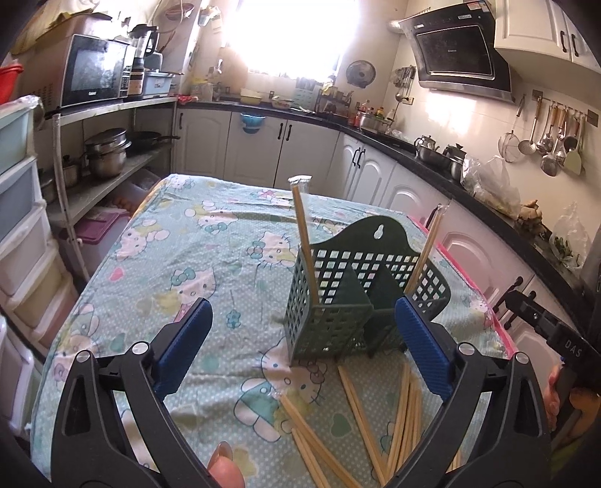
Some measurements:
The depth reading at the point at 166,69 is 49 in.
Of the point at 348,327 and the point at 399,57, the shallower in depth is the point at 348,327.
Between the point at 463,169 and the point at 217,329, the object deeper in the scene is the point at 463,169.
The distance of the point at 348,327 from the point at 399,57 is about 101 in.
